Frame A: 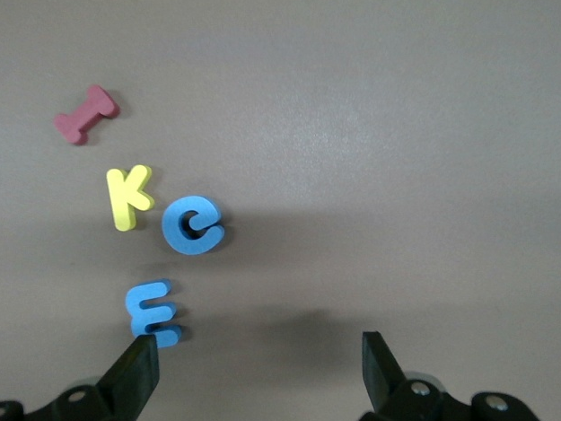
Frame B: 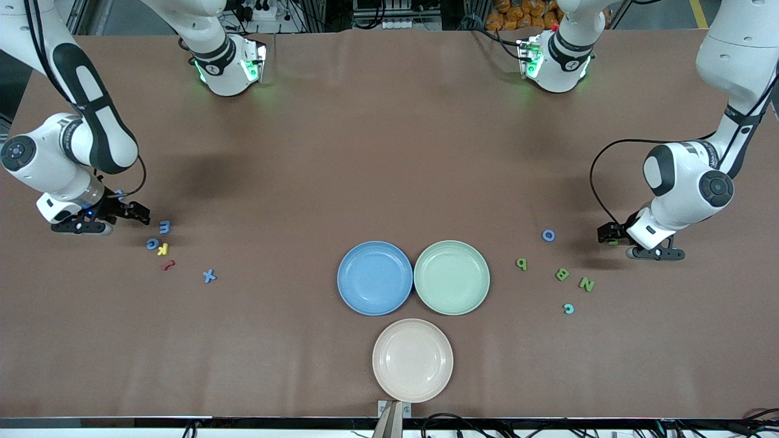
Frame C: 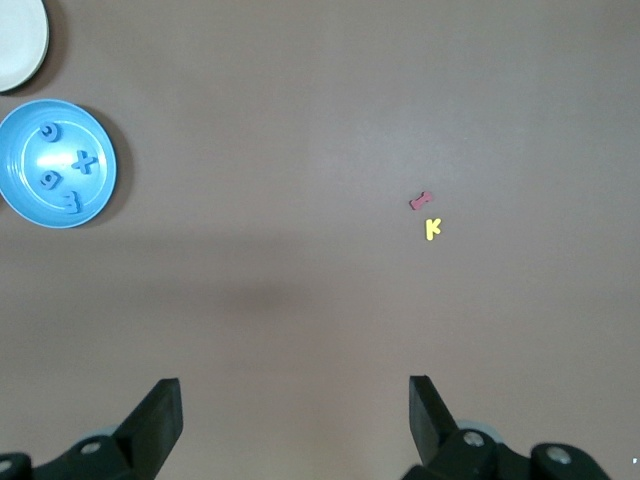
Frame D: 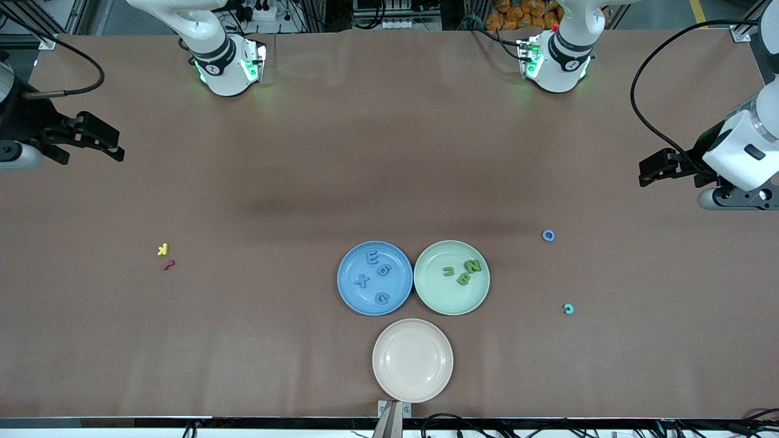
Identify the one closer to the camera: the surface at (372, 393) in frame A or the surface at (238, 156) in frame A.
the surface at (372, 393) in frame A
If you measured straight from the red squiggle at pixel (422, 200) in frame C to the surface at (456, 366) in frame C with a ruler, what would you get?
~28.2 centimeters
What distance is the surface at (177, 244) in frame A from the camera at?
~18.2 centimeters
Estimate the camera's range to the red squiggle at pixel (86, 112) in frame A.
~18.1 centimeters
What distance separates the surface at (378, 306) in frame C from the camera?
~63.2 centimeters
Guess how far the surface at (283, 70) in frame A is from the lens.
~18.5 centimeters
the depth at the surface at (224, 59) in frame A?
~18.4 centimeters
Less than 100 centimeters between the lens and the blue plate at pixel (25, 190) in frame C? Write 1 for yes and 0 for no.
1
